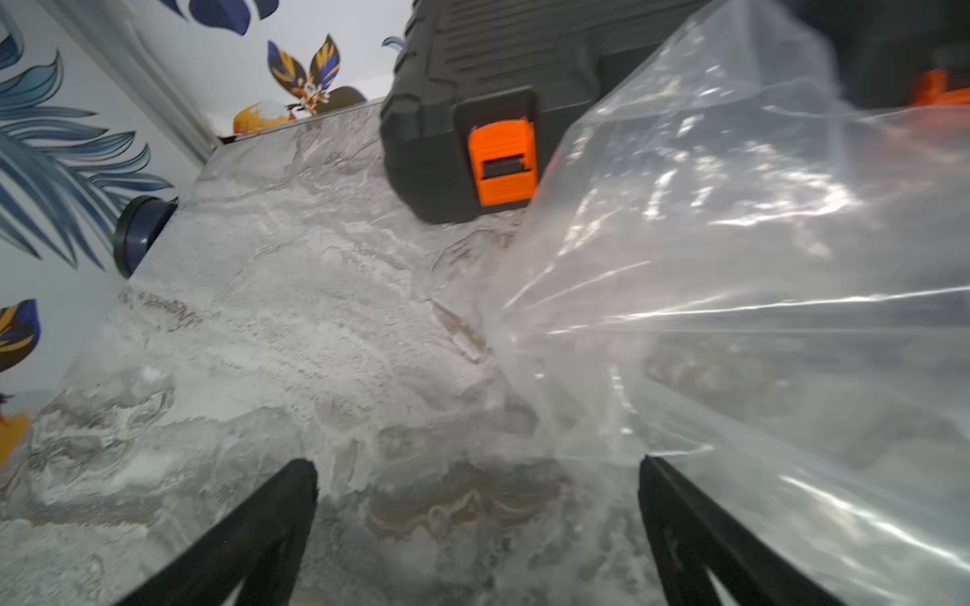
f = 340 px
Question: What's the left-right, up-down, front-back correction to get the jaws on the black case at pixel (496, 59)? Round it.
Answer: Right: 1 cm, up: 11 cm, forward: 18 cm

